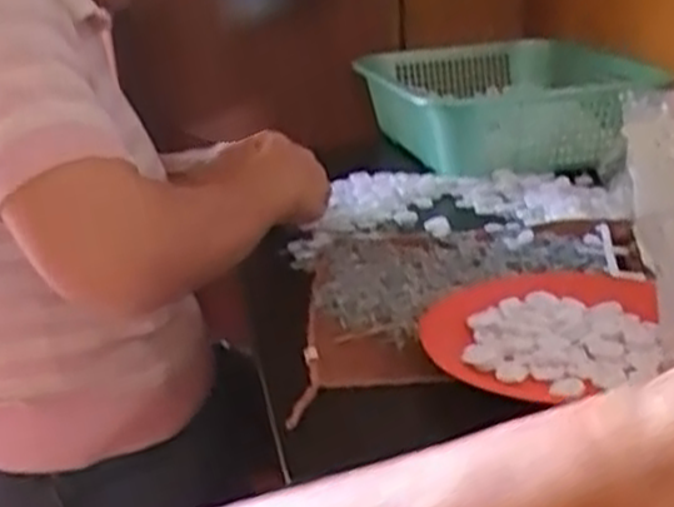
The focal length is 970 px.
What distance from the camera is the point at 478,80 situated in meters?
1.473

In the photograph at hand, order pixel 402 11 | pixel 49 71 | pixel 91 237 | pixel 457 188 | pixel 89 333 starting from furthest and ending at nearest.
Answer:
pixel 402 11, pixel 457 188, pixel 89 333, pixel 91 237, pixel 49 71

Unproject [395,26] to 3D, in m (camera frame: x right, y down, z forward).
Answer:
(0.093, -0.358, 1.564)

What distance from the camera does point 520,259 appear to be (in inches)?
33.41

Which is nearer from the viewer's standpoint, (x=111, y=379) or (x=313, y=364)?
(x=313, y=364)

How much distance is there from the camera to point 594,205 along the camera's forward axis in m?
0.979

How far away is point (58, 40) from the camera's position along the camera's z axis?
733 mm

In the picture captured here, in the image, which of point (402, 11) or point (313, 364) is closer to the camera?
point (313, 364)

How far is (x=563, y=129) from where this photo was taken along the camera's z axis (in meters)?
1.099

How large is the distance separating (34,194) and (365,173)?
1.855ft

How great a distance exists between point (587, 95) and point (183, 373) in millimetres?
540

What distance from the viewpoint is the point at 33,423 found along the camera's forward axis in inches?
34.24

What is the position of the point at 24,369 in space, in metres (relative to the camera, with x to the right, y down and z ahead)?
(-0.259, 0.096, 0.805)

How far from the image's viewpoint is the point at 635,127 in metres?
0.893

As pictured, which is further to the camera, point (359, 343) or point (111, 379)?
point (111, 379)

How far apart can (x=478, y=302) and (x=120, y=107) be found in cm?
34.4

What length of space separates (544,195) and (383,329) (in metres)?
0.389

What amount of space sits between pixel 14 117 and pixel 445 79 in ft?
2.982

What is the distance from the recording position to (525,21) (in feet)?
5.345

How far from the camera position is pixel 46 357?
801 millimetres

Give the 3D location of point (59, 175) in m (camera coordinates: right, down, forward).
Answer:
(-0.183, -0.051, 0.647)

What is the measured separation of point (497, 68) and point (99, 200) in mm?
916

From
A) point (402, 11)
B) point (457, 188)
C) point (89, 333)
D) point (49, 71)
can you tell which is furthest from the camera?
point (402, 11)
